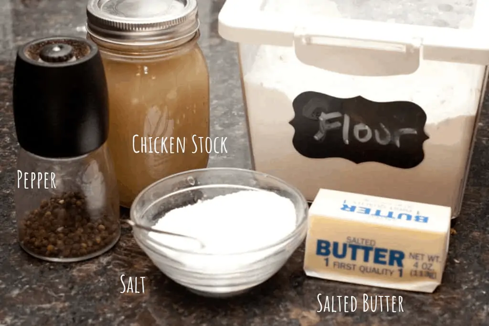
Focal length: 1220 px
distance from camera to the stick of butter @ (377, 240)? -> The camera is 28.2 in from the stick of butter @ (377, 240).
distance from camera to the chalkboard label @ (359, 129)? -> The camera is 30.1 in from the chalkboard label @ (359, 129).
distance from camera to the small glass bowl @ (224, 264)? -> The camera is 27.4 in from the small glass bowl @ (224, 264).
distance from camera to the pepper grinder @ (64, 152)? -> The camera is 27.9 in from the pepper grinder @ (64, 152).
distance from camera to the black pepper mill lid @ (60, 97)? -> The camera is 27.3 in from the black pepper mill lid @ (60, 97).
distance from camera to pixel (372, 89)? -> The camera is 29.5 in from pixel (372, 89).
